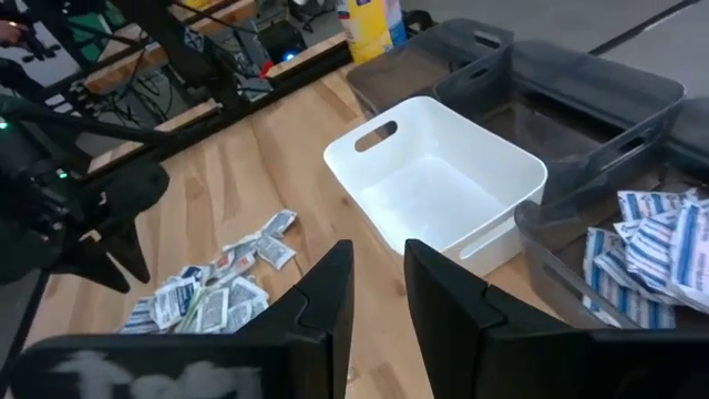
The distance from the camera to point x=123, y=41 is 1.53 meters.
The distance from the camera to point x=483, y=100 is 0.45 meters.
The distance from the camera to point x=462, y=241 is 0.26 meters.
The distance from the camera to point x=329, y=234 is 0.42 meters.
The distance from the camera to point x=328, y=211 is 0.44 meters.
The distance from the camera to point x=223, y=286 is 0.40 meters.
